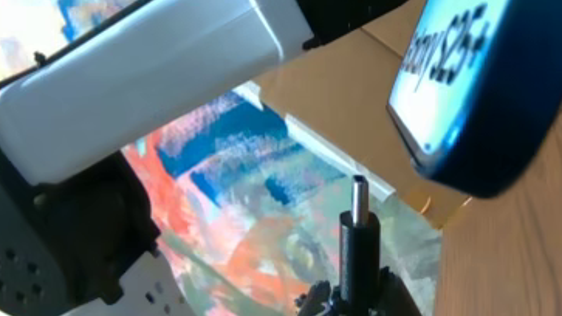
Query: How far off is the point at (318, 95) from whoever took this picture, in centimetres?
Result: roughly 84.5 cm
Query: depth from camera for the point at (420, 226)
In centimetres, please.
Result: roughly 91.4 cm
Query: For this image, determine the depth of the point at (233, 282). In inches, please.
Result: roughly 45.9 in
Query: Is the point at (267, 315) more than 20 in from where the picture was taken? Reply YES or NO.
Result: YES
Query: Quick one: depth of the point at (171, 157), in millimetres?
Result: roughly 1051 mm
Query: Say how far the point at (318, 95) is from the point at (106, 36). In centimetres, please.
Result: roughly 62.5 cm
